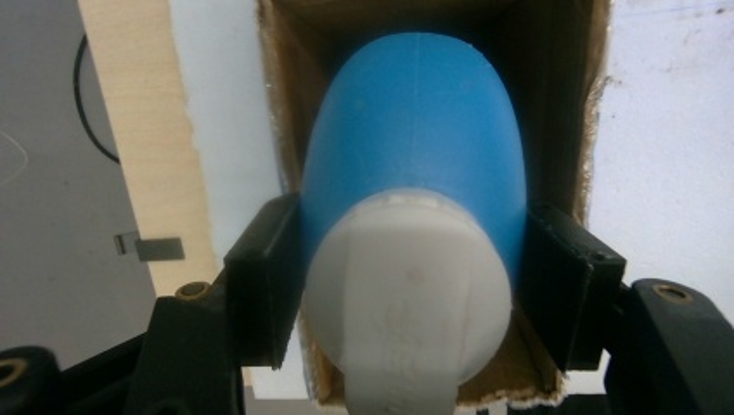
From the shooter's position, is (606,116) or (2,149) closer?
(606,116)

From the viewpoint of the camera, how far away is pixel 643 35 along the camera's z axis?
9.63 inches

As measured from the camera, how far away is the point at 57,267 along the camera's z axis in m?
1.098

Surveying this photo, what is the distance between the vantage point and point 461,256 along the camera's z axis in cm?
6.2

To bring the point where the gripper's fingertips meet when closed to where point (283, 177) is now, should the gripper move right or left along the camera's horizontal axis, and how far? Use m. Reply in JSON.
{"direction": "left", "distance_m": 0.037}

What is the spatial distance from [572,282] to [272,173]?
0.827 feet

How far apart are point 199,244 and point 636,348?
331 mm

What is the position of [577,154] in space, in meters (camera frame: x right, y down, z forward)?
(0.065, -0.017, 0.116)

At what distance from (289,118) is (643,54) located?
25.4cm

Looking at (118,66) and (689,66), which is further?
(118,66)

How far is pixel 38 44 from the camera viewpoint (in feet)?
3.066

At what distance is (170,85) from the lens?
0.297 m

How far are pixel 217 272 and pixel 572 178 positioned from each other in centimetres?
30.1

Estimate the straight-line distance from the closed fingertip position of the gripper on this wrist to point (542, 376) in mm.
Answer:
80

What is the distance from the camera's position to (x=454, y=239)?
0.205 ft

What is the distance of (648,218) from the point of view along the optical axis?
27.5 centimetres

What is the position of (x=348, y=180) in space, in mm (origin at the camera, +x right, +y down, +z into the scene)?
(-4, -6, 78)

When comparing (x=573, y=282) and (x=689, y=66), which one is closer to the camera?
(x=573, y=282)

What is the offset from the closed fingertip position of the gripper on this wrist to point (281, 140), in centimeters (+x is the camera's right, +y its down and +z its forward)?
(-3.7, -2.9, 0.6)

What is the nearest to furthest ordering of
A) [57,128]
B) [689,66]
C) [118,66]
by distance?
[689,66], [118,66], [57,128]

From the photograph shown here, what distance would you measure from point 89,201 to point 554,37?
123.1cm

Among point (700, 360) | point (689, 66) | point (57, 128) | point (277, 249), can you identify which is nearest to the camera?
point (700, 360)

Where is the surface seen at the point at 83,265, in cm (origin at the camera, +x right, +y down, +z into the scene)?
(-82.8, 16.8, 108.8)

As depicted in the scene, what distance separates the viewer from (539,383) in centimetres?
13.5

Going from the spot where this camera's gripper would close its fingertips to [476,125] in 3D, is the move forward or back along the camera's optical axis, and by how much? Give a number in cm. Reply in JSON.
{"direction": "back", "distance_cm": 3.3}

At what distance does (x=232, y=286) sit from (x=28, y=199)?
4.416ft

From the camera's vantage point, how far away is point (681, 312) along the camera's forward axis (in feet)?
0.201
